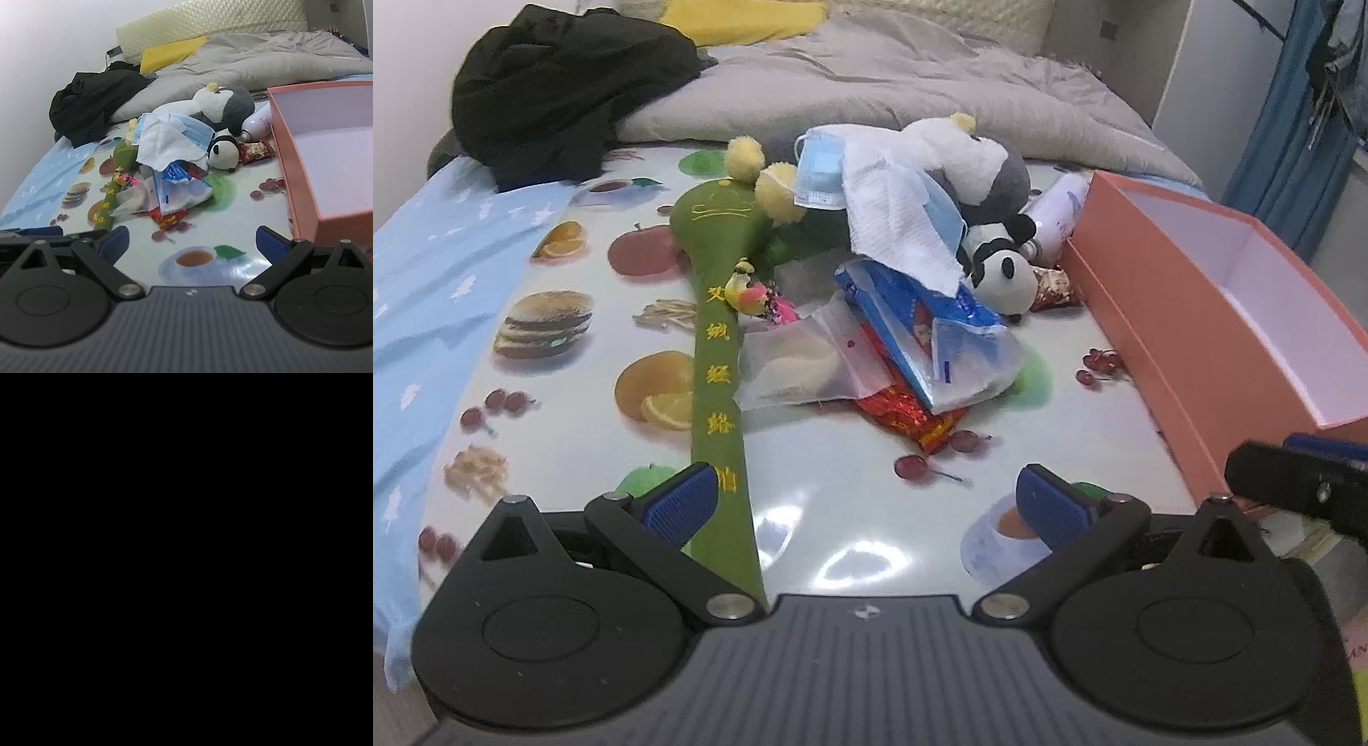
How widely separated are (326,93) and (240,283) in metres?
0.402

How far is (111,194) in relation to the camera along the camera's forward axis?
42.4cm

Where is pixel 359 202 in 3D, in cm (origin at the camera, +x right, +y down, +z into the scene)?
(27.0, 2.9, 25.1)

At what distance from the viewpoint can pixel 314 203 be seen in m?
0.154

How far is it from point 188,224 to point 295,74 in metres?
0.628

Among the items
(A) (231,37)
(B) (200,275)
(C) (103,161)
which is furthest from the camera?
(A) (231,37)

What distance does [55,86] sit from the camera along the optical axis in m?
1.401

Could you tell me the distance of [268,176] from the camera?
366 mm

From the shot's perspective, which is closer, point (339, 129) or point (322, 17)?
point (339, 129)

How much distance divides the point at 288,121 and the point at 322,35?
1.132 m

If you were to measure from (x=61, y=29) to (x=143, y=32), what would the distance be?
848 mm

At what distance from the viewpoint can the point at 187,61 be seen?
3.528ft

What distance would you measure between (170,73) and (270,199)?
0.894 m

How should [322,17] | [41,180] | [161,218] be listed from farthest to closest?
1. [322,17]
2. [41,180]
3. [161,218]

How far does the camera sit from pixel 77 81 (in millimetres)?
781

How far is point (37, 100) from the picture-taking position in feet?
4.024

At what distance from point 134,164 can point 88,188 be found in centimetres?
14.8

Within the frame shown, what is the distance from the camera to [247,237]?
29.1cm

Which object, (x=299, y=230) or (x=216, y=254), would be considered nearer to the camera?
(x=299, y=230)

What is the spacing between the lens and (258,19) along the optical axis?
136.0 centimetres

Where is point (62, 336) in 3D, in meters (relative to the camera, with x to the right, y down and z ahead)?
(-0.029, 0.036, 0.034)

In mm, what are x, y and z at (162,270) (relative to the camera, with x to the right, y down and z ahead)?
(-35, 122, 294)

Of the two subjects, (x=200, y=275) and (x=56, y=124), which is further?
(x=56, y=124)
